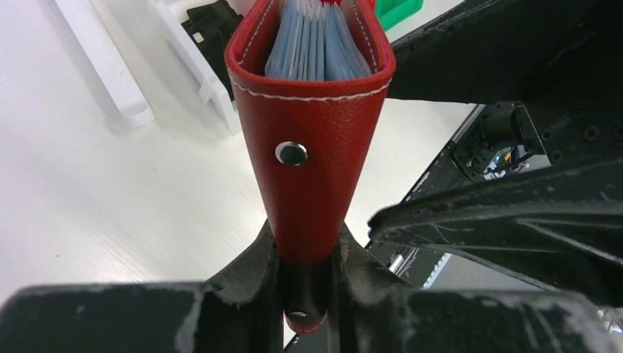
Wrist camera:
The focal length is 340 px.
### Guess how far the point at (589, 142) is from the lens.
0.118m

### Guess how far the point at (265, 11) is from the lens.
0.083m

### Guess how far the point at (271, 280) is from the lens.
0.076m

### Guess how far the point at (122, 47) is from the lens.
0.369m

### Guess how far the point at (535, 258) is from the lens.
0.103m

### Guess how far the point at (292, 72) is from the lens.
0.074m

